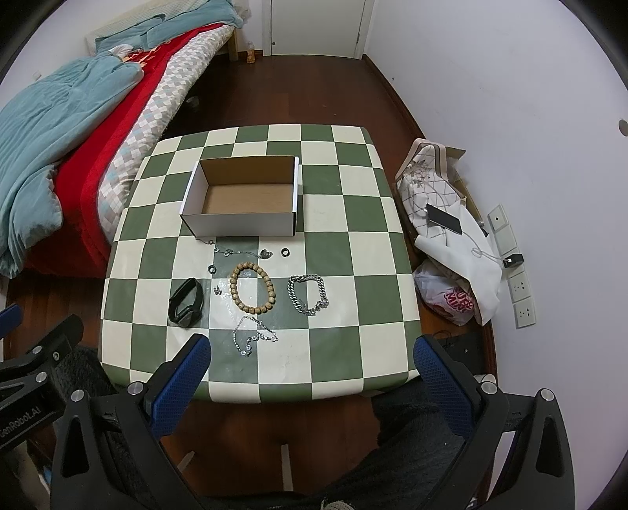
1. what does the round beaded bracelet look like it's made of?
it seems to be made of wooden beads.
2. For this photo, is the phone @ (444, 219) or the empty white cardboard box @ (243, 224) closer to the camera?
the empty white cardboard box
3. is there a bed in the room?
yes, at the upper left
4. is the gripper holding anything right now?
no, nothing
